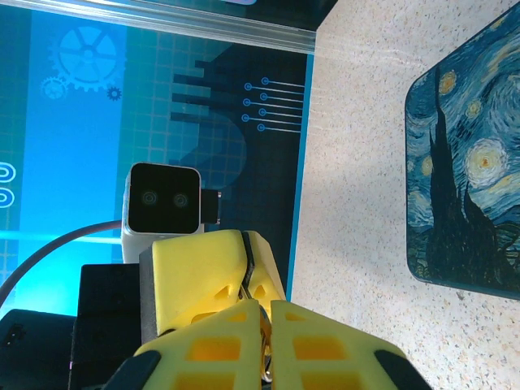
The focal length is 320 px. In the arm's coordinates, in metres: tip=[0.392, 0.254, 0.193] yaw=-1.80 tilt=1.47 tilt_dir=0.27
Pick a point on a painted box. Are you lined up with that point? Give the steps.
Painted box: at (470, 162)
Spot straight below the gripper: right of the image
Gap right in the image ≈ -0.002 m
Gap up in the image ≈ 0.080 m
Image right, in the arm's axes = (cos(yaw), sin(yaw)) = (cos(-1.80), sin(-1.80)) = (-0.227, -0.974)
Image up, in the arm's axes = (-sin(yaw), cos(yaw)) = (0.974, -0.227)
Move = gap right × image right + gap up × image up = -0.002 × (-0.227, -0.974) + 0.080 × (0.974, -0.227) = (0.078, -0.016) m
New position = tip + move = (0.392, 0.254) + (0.078, -0.016) = (0.470, 0.238) m
Distance to move = √(0.078² + (-0.016)²) = 0.080 m
Lined up (within 0.02 m)? 0.080 ≥ 0.02, so no
